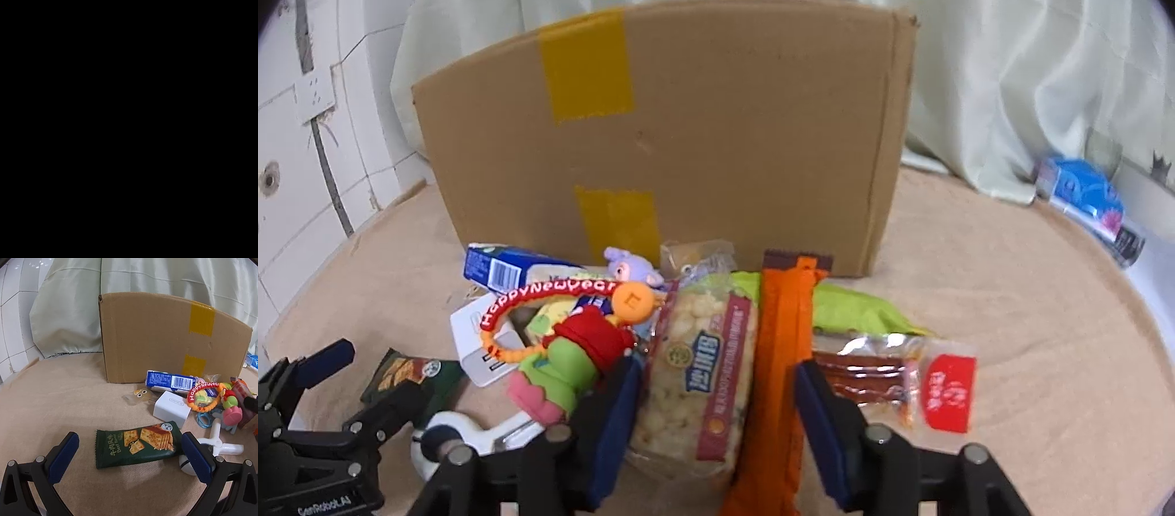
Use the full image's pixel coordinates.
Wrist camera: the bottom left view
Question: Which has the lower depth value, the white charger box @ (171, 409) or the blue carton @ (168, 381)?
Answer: white charger box

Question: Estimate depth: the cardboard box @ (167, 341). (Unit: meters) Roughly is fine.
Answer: 0.18

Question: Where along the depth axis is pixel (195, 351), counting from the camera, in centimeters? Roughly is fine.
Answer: 19

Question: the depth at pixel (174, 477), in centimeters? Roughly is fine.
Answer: 9

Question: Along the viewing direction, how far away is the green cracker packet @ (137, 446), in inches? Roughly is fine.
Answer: 4

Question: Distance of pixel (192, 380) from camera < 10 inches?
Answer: Yes

